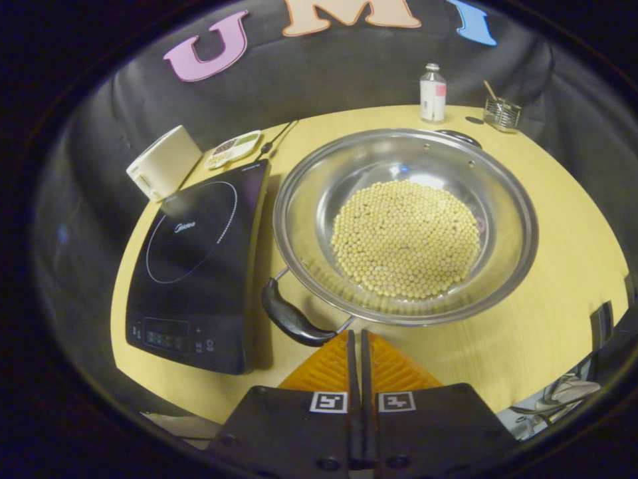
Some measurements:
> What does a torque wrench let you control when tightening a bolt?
How much torque is applied
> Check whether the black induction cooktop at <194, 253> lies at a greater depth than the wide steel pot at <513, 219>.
yes
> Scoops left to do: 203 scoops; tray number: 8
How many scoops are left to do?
203 scoops
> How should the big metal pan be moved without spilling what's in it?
Keep it level and lift slowly by its handles.
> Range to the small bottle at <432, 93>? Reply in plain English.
Roughly 12.6 in from the viewpoint.
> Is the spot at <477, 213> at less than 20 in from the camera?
yes
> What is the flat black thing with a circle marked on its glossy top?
It is an induction cooktop.
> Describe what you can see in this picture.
A gripper faces a light wooden table holding a wide steel pan of small round yellowish beans, a black cooktop, a bottle and a few other items, with colorful letters on a dark backdrop behind it.
